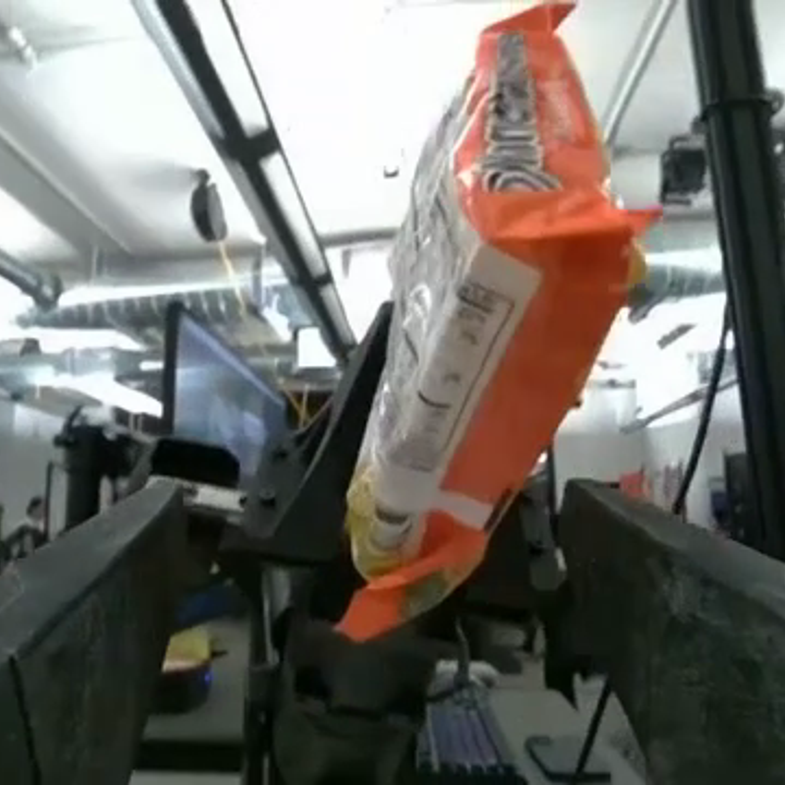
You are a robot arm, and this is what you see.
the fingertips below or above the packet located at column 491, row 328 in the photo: below
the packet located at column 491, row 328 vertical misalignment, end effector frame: 27 millimeters up
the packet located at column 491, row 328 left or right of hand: right
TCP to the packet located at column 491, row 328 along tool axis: 17 millimeters
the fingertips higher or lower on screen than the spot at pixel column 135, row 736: higher
